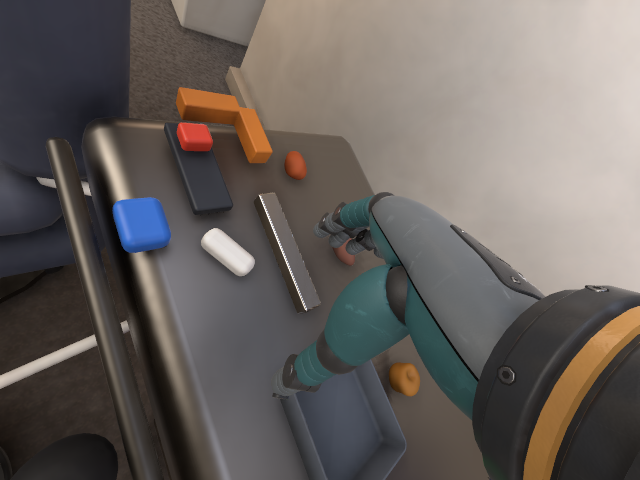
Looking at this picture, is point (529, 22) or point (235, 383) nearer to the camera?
point (235, 383)

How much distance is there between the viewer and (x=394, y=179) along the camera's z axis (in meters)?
1.201

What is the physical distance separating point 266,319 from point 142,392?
1110 millimetres

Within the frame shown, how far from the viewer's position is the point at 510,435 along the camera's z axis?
0.173 ft

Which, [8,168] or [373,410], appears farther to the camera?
[8,168]

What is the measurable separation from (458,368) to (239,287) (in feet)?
0.984

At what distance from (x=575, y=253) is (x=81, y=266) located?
115.1 cm

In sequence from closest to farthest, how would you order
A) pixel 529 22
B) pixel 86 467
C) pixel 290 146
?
pixel 86 467
pixel 290 146
pixel 529 22

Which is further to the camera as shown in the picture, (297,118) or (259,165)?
(297,118)

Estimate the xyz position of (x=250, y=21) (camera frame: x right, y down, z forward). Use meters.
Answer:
(-0.556, -1.749, 2.092)

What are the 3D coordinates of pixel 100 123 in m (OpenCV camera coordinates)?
(-0.269, -0.143, 0.321)

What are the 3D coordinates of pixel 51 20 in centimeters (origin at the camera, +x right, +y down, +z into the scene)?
(-26.8, -21.9, 26.1)

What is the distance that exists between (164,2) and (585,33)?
100.29 inches

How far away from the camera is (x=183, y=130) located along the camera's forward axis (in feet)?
1.042

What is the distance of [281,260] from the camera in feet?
1.195

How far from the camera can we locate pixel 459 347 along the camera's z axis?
6.9 centimetres

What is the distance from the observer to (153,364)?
0.890 ft

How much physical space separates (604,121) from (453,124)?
1.305 ft

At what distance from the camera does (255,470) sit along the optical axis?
0.271m

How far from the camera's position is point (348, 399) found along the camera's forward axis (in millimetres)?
356

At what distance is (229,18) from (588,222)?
2.545 m

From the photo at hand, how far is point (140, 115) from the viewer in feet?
4.943

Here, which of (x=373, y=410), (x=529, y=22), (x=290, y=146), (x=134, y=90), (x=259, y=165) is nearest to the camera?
(x=373, y=410)
